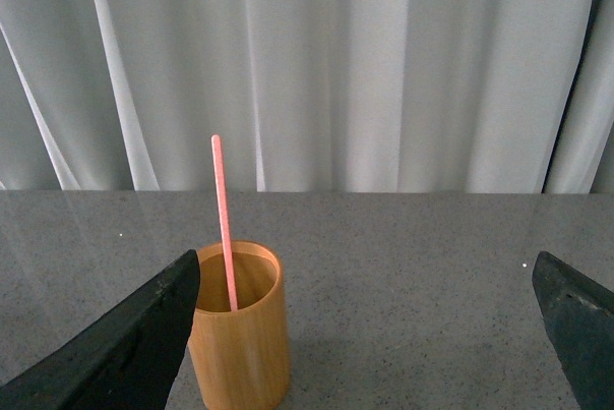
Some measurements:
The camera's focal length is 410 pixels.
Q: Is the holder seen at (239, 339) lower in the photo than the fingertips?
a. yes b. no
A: a.
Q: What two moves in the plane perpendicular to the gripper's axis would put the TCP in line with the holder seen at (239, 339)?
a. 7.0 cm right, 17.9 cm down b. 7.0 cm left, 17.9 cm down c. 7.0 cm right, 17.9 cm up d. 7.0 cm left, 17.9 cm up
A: b.
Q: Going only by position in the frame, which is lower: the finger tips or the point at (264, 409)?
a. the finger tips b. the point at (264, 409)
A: b.
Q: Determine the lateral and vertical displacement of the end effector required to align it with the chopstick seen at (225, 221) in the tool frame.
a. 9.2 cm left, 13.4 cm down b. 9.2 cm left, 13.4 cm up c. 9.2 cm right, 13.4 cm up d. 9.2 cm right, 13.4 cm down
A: a.
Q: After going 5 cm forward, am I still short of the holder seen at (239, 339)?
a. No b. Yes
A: b.
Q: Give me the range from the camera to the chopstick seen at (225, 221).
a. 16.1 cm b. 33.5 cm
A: b.
